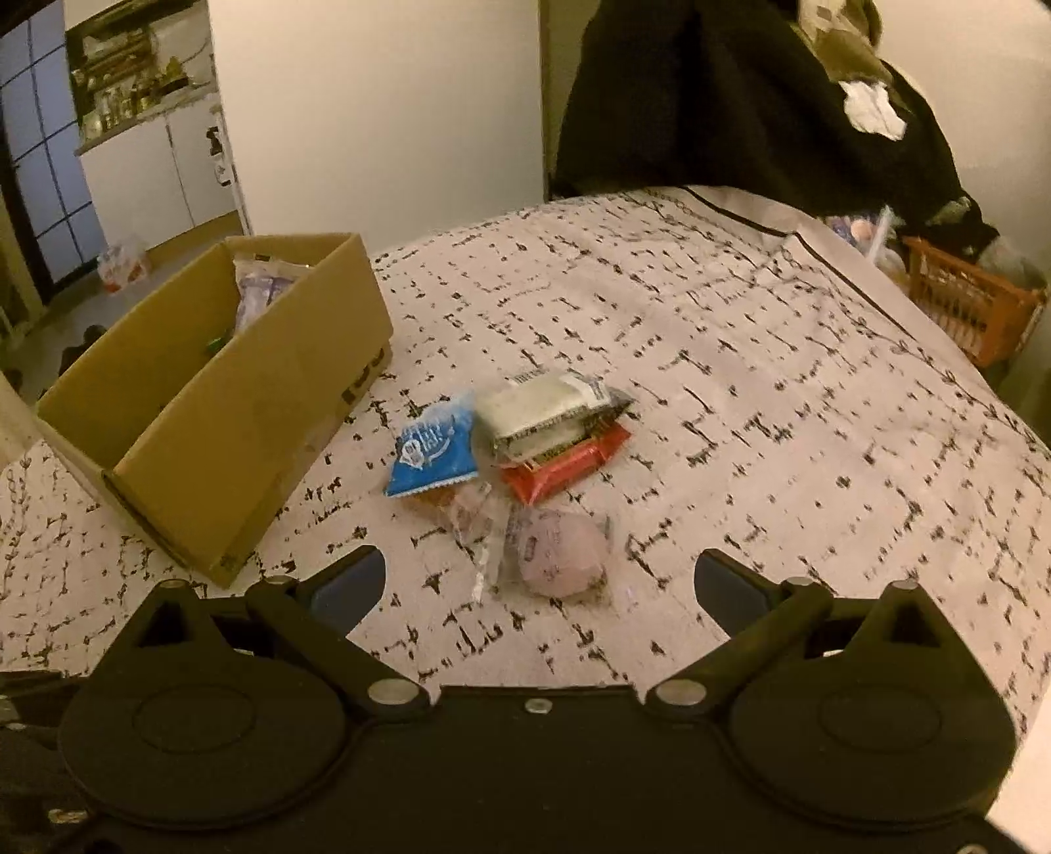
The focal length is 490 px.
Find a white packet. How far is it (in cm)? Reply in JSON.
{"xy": [546, 408], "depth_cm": 24.3}
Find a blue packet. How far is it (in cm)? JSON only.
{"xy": [434, 454], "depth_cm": 22.3}
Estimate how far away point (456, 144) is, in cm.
123.9
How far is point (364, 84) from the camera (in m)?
0.985
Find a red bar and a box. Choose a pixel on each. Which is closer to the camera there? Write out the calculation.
Red bar: at (565, 467), depth ~ 24.0 cm
Box: at (250, 408), depth ~ 20.7 cm
Depths: 20.7 < 24.0
Closer to the camera: box
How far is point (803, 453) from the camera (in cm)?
24.3
